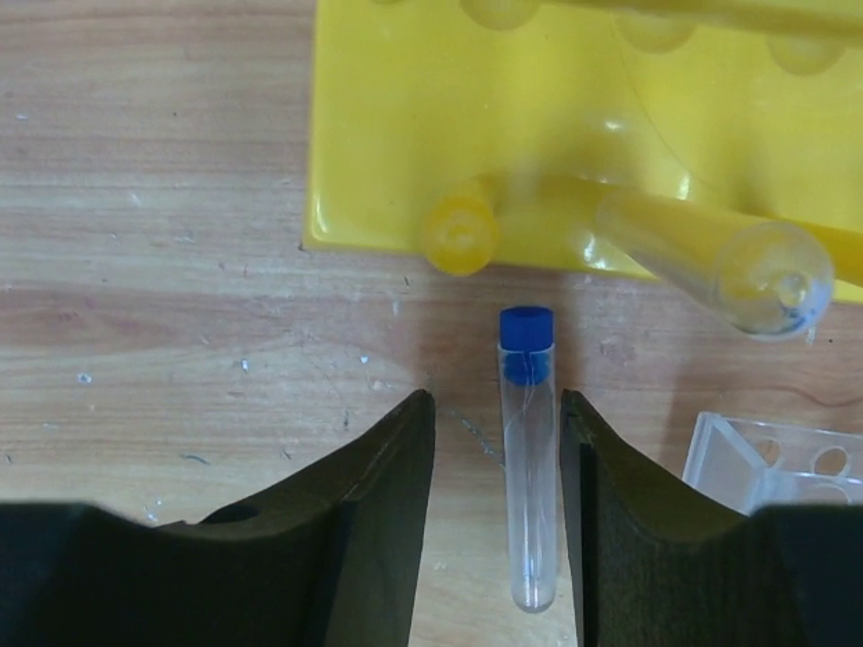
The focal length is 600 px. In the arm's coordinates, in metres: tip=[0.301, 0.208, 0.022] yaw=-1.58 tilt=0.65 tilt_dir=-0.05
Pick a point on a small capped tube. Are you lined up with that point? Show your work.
Small capped tube: pixel (528, 473)
Spot straight below the gripper: (497, 403)
Gap right in the image: about 0.008 m
Gap up in the image: about -0.021 m
Image right, in the arm's axes = (cos(yaw), sin(yaw)) = (cos(-1.58), sin(-1.58)) = (-0.009, -1.000)
Image up, in the arm's axes = (-sin(yaw), cos(yaw)) = (1.000, -0.009)
Move = gap right * image right + gap up * image up = 0.008 * (-0.009, -1.000) + (-0.021) * (1.000, -0.009) = (-0.021, -0.008) m
New position = tip + move = (0.301, 0.208) + (-0.021, -0.008) = (0.280, 0.200) m
Length of the move = sqrt((-0.021)^2 + (-0.008)^2) = 0.022 m
Lined up (within 0.02 m)? 0.022 >= 0.02, so no
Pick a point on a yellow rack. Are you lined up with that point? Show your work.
Yellow rack: pixel (396, 125)
Spot straight below the gripper: (497, 403)
Gap right in the image: about -0.021 m
Gap up in the image: about 0.066 m
Image right, in the arm's axes = (cos(yaw), sin(yaw)) = (cos(-1.58), sin(-1.58)) = (-0.009, -1.000)
Image up, in the arm's axes = (-sin(yaw), cos(yaw)) = (1.000, -0.009)
Move = gap right * image right + gap up * image up = -0.021 * (-0.009, -1.000) + 0.066 * (1.000, -0.009) = (0.066, 0.020) m
New position = tip + move = (0.301, 0.208) + (0.066, 0.020) = (0.367, 0.228) m
Length of the move = sqrt(0.066^2 + 0.020^2) = 0.069 m
Lined up (within 0.02 m)? 0.069 >= 0.02, so no
